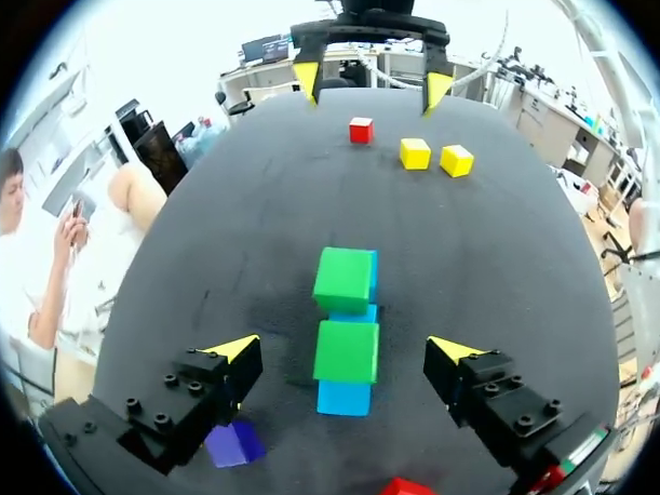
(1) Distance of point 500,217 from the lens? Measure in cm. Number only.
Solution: 20.8
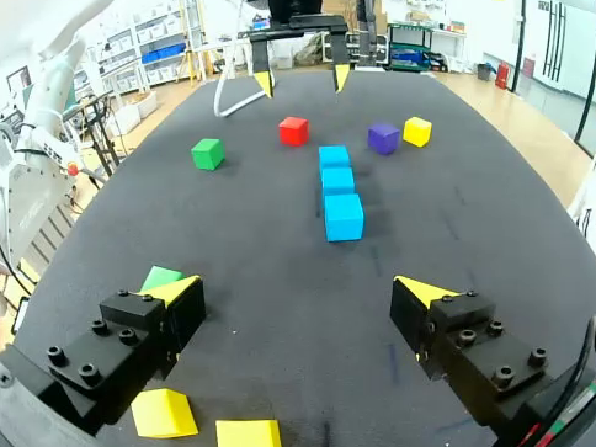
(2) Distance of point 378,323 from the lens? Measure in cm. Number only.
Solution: 17.3
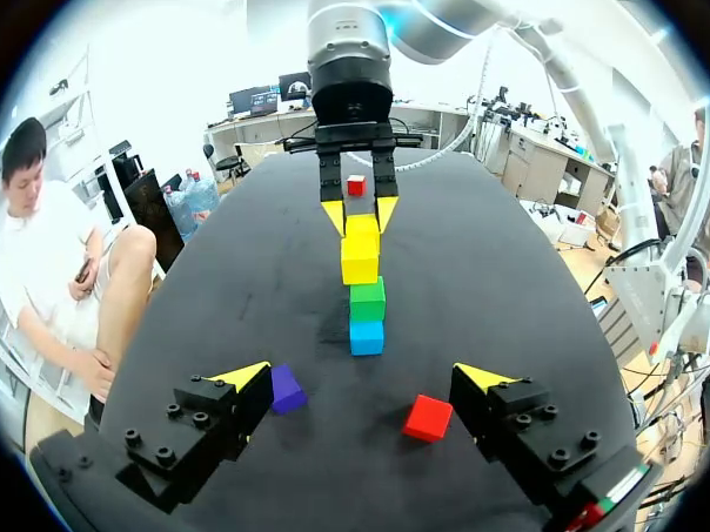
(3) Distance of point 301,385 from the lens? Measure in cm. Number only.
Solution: 21.0
